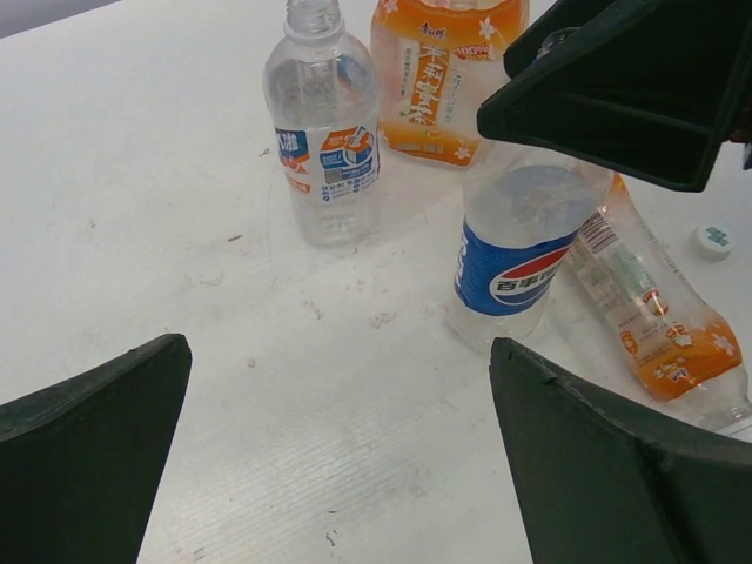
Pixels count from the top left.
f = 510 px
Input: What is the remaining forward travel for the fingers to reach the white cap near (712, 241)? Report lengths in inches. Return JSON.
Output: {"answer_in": 8.0}
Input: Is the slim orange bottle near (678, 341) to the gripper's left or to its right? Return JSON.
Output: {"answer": "right"}
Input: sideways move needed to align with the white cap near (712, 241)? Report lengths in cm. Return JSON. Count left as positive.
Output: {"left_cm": -28.5}
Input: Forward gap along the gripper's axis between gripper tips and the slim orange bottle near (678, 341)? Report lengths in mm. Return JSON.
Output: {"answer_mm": 92}
